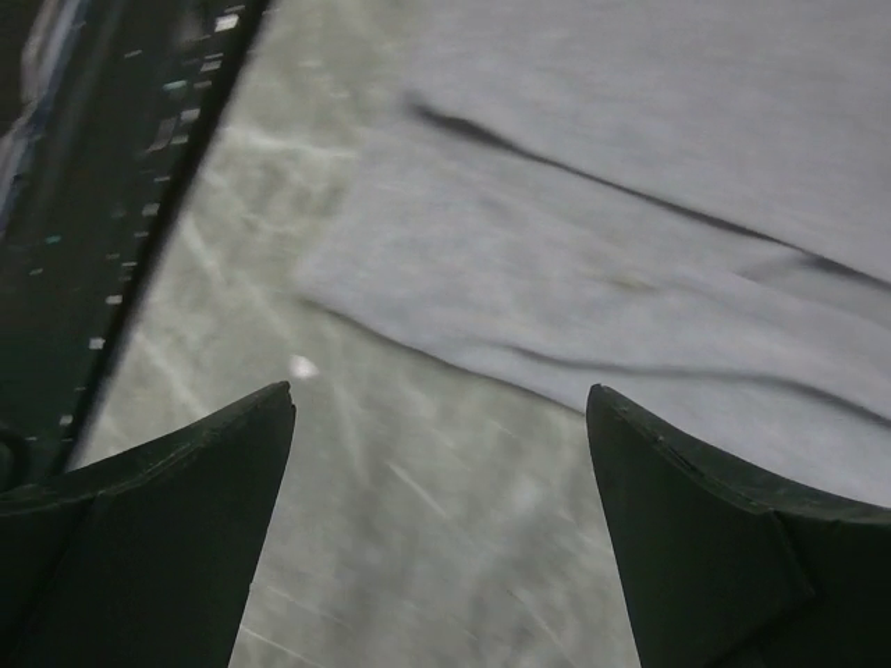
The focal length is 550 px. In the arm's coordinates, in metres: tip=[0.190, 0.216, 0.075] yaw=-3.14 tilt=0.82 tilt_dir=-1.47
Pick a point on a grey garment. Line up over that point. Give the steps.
Grey garment: pixel (741, 112)
Going straight down, the gripper lands at: (461, 368)
Gap right in the image: about 0.101 m
Gap up in the image: about 0.095 m
Image right, in the arm's axes = (cos(yaw), sin(yaw)) = (cos(-3.14), sin(-3.14)) = (-1.000, -0.002)
Image up, in the arm's axes = (-sin(yaw), cos(yaw)) = (0.002, -1.000)
Move = gap right * image right + gap up * image up = 0.101 * (-1.000, -0.002) + 0.095 * (0.002, -1.000) = (-0.101, -0.095) m
Goal = tip + move = (0.190, 0.216) + (-0.101, -0.095) = (0.089, 0.121) m
Distance to move = sqrt((-0.101)^2 + (-0.095)^2) = 0.139 m
Lined up already (within 0.02 m)? 0.139 >= 0.02, so no
